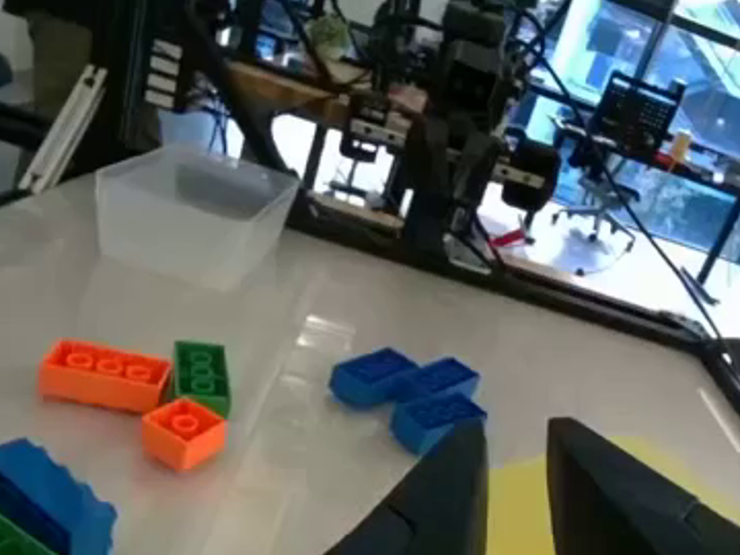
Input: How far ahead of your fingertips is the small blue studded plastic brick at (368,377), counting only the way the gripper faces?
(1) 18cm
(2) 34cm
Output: (2)
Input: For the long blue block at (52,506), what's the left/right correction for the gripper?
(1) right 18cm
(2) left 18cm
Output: (2)
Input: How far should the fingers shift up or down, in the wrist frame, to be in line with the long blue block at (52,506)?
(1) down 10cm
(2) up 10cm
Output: (1)
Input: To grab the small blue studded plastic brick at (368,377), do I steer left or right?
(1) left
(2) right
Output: (1)
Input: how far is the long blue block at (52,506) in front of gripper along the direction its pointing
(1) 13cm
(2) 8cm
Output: (1)
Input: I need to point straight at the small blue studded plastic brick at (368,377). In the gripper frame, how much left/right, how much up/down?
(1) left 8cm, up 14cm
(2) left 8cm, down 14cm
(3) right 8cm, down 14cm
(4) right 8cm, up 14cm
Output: (2)
